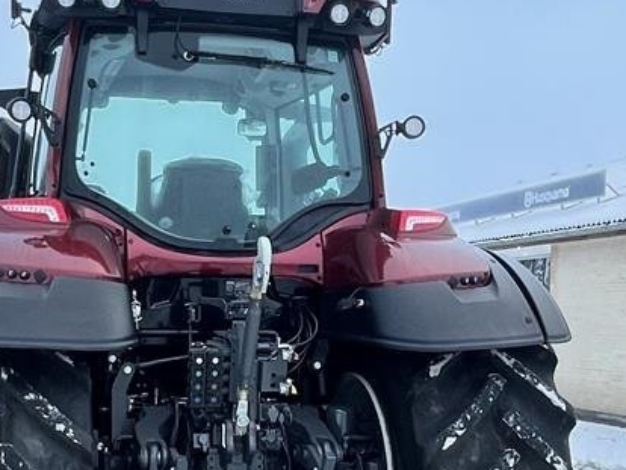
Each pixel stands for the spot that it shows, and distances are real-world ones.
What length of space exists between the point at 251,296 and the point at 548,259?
44.4 feet

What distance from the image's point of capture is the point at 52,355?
2.68 m

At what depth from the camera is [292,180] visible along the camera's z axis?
12.0 ft

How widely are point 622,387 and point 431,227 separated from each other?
11.4 m

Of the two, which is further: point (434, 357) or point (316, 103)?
point (316, 103)

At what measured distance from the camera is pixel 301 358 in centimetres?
346

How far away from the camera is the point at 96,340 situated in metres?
2.57

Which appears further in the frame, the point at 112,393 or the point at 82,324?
the point at 112,393

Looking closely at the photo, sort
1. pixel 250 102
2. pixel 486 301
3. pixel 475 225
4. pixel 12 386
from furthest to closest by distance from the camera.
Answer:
pixel 475 225 > pixel 250 102 > pixel 486 301 > pixel 12 386

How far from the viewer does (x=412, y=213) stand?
3.34m

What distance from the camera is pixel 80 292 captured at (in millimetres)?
2654

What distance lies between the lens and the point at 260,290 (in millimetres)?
2663

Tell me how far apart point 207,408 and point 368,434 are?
583 mm

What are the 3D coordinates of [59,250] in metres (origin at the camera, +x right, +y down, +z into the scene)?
(-0.78, 0.05, 2.81)

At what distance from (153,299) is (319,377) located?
0.71m

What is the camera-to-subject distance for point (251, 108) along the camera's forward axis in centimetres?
367

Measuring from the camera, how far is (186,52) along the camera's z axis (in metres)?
3.52

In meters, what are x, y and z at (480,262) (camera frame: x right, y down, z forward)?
(0.56, 0.10, 3.19)

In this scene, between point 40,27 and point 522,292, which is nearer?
point 522,292

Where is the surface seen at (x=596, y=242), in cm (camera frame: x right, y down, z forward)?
(424, 16, 1443)

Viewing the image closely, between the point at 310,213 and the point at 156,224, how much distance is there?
0.60 meters

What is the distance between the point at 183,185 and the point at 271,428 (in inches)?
40.6

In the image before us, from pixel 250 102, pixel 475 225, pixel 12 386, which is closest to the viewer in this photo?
pixel 12 386
